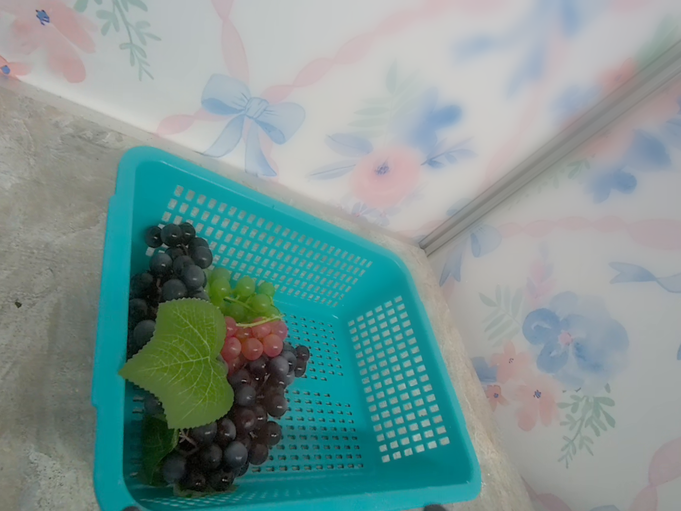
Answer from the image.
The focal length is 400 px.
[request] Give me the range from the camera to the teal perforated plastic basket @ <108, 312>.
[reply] 213 mm
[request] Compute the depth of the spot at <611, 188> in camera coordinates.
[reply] 715 mm
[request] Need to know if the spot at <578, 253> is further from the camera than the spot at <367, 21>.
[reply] yes
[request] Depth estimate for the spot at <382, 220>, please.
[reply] 797 mm
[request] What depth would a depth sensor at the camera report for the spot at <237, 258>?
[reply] 402 mm
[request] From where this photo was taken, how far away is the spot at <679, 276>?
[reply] 634 mm
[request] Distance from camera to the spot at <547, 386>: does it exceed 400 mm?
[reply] yes
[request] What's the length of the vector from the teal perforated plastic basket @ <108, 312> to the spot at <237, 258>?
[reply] 193 mm
